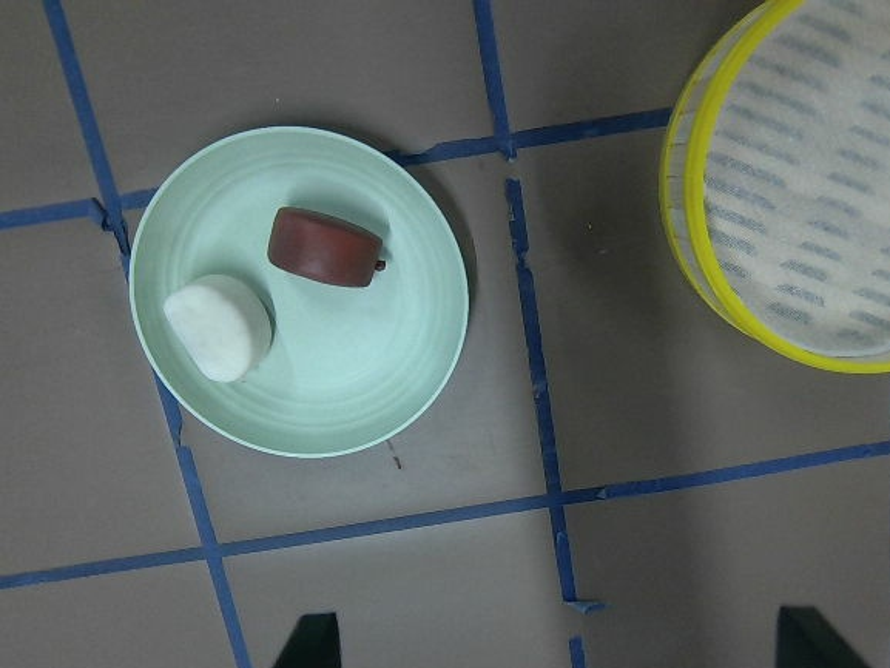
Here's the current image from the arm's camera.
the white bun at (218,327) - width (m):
0.05
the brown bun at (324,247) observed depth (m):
0.40
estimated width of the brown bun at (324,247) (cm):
4
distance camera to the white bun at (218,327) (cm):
41
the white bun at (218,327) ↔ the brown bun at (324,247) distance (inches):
3
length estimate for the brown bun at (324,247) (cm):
7
